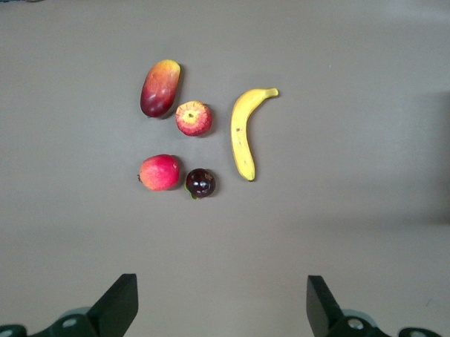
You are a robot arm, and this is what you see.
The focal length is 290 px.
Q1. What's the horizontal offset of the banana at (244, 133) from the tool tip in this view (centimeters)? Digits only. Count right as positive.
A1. +1.9

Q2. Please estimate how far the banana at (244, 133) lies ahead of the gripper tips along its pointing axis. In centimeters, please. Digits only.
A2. 41.7

